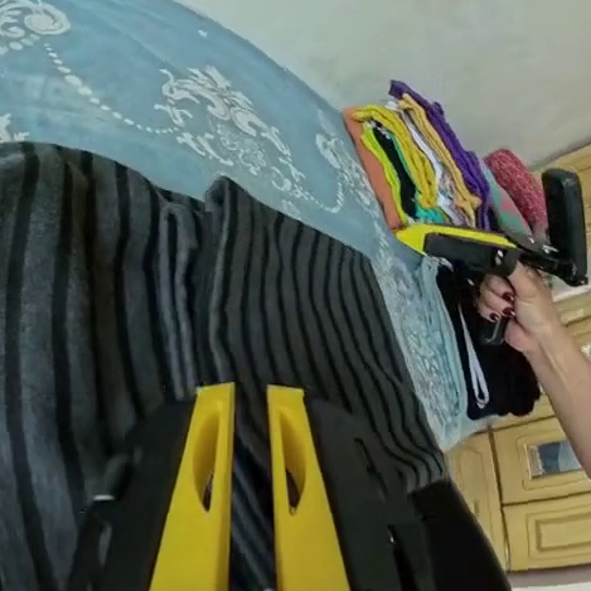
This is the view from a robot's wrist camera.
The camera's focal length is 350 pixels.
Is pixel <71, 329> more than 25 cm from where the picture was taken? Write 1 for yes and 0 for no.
0
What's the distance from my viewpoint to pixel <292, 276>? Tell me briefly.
Depth: 35.4 cm.
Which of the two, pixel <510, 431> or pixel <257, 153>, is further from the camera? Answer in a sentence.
The farther one is pixel <510, 431>.
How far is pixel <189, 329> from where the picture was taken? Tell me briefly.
Roughly 25.1 cm.
